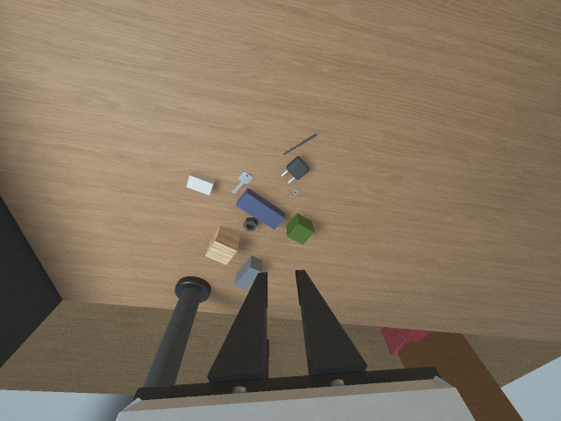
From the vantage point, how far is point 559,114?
1.169 ft

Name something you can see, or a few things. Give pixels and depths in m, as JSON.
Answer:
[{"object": "block", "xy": [260, 209], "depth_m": 0.418}, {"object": "key", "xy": [243, 180], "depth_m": 0.406}, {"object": "charger", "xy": [296, 168], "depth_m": 0.379}]

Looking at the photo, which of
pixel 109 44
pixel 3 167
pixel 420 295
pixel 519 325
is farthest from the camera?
pixel 519 325

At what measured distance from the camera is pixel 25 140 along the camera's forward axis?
36.1cm

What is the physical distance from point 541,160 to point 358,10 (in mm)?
435

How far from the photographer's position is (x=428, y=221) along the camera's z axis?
47.3 centimetres

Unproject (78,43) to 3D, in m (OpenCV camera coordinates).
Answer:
(-0.275, -0.227, 0.293)

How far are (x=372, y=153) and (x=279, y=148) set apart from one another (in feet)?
0.55

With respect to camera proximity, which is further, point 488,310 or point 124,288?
point 488,310

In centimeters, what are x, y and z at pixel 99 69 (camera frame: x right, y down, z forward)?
(-26.0, -20.2, 30.9)

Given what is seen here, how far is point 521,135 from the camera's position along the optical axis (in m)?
0.37

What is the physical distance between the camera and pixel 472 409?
1745 millimetres

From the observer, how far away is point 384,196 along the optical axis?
1.431ft

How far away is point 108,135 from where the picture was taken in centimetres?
35.9

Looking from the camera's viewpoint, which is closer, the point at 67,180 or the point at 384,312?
the point at 67,180

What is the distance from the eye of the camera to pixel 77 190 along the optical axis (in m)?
0.41

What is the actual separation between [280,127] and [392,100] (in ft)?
0.59

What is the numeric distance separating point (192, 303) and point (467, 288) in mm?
745
